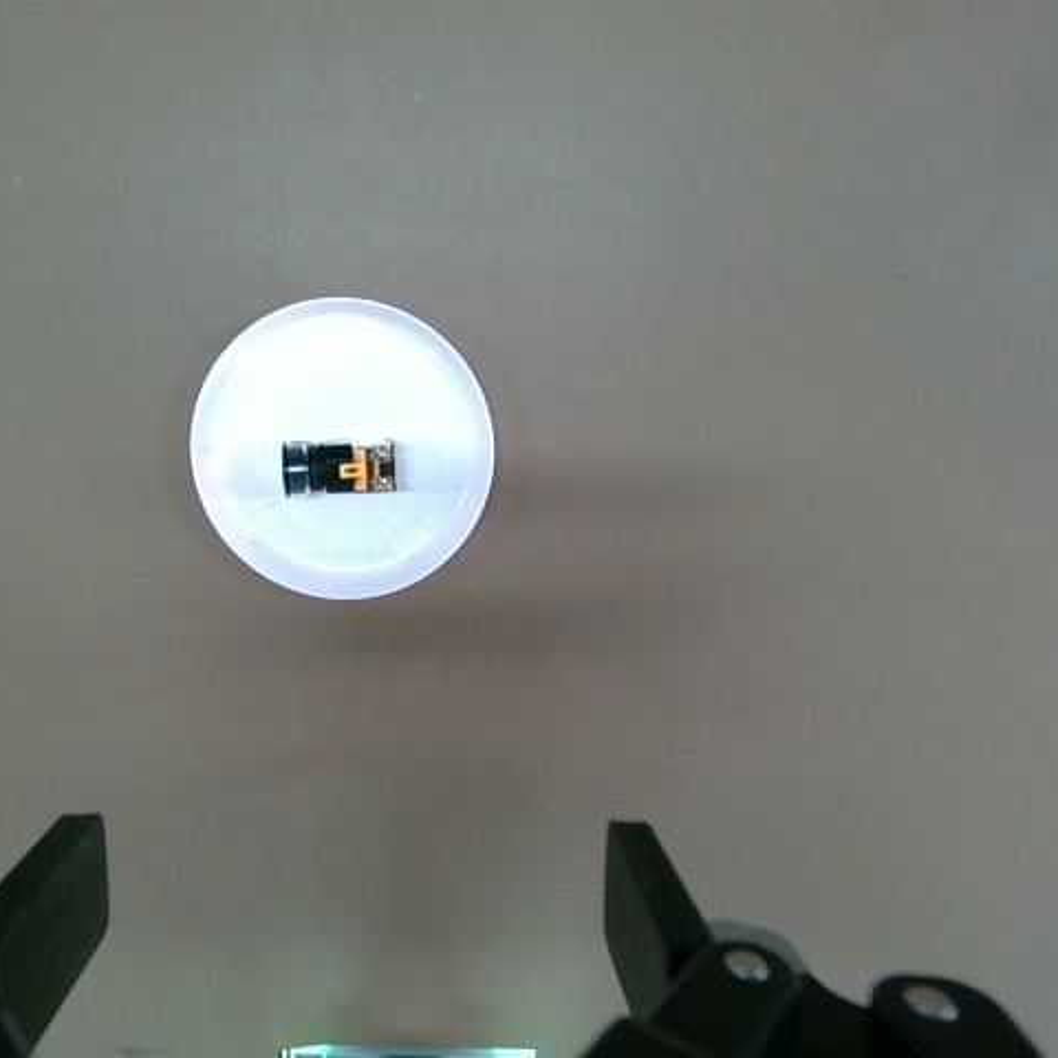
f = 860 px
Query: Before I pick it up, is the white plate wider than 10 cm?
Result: yes
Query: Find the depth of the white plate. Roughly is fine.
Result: about 53 cm
